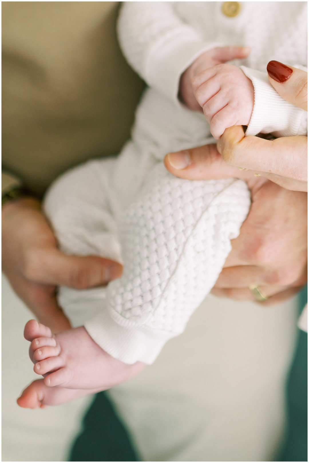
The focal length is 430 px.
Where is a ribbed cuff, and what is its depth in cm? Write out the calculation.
Position in the image: (126, 339)
Edge pixels: (83, 325), (160, 349)
Size in the image = √((160 − 83)² + (349 − 325)²) = 81 px
Real size ≈ 5.3 cm
Distance = focal length × real size / size in the image = 430 × 5.3 / 81 = 28.1 cm
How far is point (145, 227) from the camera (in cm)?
28.9
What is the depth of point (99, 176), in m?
0.37
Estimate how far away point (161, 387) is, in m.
0.41
